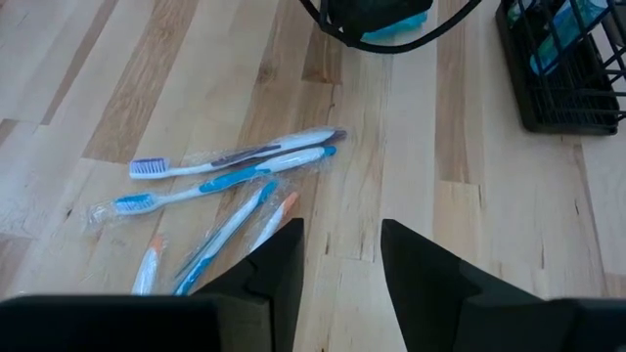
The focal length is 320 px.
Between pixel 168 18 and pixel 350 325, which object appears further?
pixel 168 18

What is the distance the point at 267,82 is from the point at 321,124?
0.233ft

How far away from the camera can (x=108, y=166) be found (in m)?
0.276

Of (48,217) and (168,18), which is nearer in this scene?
(48,217)

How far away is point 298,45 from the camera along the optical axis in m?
0.329

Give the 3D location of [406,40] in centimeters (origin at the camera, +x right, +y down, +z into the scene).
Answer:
(9.9, -14.4, 33.2)

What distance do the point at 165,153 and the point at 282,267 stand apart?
0.815ft

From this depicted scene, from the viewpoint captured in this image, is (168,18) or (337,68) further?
(168,18)

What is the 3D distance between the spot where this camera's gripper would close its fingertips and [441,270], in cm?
4.5

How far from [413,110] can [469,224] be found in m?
0.115

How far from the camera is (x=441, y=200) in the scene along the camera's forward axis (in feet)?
0.871

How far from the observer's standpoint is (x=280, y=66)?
12.56 inches

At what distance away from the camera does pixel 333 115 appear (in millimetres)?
297

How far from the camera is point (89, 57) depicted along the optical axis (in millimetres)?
322

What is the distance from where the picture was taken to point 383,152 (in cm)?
28.3

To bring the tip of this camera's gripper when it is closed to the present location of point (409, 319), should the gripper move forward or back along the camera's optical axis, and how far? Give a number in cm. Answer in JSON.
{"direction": "back", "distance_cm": 2.9}

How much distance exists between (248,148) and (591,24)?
27.6 centimetres

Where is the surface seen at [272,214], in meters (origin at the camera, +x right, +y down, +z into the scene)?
(-0.033, 0.031, 0.258)

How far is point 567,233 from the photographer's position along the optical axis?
0.836 ft

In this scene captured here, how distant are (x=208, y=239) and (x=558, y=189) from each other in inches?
11.66

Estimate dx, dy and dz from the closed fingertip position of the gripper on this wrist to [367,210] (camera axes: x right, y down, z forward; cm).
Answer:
(3.5, 0.9, 15.3)

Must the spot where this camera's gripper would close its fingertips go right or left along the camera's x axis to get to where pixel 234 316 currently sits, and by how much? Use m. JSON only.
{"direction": "left", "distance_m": 0.021}

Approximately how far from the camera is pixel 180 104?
30.1 cm

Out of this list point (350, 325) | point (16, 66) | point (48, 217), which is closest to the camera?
point (350, 325)

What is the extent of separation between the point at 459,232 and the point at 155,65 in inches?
12.83

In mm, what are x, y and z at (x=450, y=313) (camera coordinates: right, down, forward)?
(26, 26, 60)

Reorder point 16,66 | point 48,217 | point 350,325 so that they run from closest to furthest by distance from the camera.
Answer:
point 350,325 → point 48,217 → point 16,66
